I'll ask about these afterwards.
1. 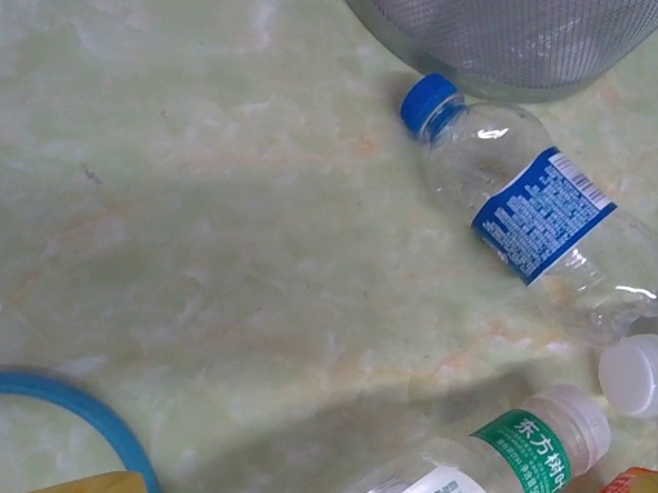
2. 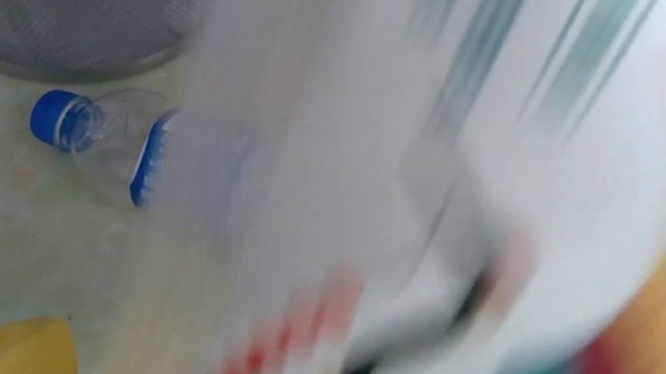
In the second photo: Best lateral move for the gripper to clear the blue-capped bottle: right.
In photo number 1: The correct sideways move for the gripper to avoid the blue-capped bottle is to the left.
